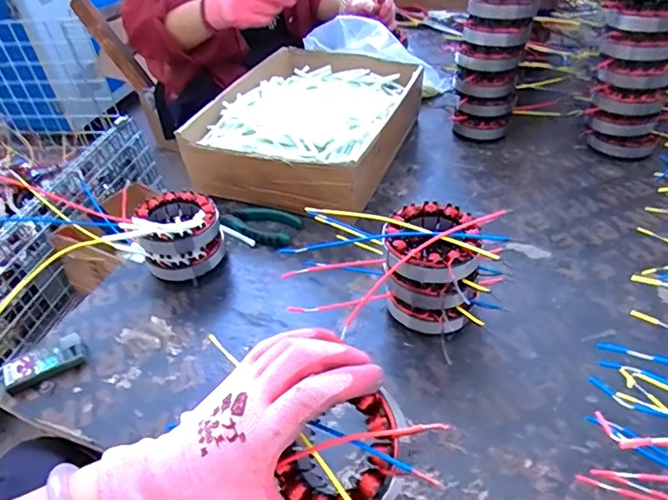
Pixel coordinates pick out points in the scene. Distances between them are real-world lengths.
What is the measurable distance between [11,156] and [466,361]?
60.67 inches

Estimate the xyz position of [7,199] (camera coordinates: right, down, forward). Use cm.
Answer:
(-79.3, -12.4, 117.2)

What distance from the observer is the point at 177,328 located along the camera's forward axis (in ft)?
1.58

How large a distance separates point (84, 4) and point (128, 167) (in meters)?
0.41

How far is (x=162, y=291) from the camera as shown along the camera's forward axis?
52.3cm

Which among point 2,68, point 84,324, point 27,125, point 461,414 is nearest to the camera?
point 461,414

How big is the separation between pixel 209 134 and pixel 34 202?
2.176 ft

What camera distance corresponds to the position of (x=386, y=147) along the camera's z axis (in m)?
0.62

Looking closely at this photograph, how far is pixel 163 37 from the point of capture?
834 mm

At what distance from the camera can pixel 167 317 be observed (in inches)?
19.57

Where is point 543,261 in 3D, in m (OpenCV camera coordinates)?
(0.229, 0.013, 0.526)

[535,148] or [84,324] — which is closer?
[84,324]

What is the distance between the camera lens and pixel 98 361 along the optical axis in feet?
1.50

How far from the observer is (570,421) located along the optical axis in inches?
15.23

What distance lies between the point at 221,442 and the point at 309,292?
24.9 centimetres

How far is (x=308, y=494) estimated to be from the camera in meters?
0.29

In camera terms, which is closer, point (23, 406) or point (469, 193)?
point (23, 406)

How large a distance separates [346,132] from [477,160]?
0.681 feet

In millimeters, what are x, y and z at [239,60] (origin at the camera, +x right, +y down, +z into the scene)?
(-200, -402, 1020)

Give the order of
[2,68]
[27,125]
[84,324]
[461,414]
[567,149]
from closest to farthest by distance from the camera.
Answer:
1. [461,414]
2. [84,324]
3. [567,149]
4. [2,68]
5. [27,125]

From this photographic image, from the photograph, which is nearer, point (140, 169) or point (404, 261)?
point (404, 261)

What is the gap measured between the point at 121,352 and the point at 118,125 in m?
1.00

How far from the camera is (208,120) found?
63.6 cm
